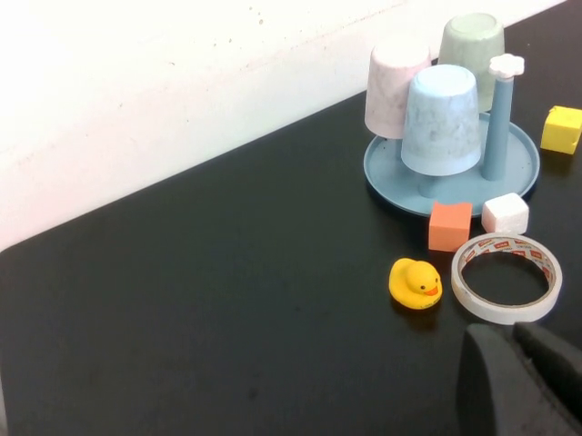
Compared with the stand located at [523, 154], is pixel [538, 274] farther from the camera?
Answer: No.
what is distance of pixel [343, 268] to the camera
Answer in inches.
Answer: 21.5in.
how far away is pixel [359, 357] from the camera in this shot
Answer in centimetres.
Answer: 47.4cm.
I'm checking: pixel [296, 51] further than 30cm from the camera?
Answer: Yes.
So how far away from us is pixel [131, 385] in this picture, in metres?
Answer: 0.481m.
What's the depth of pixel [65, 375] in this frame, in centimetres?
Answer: 49.5cm.
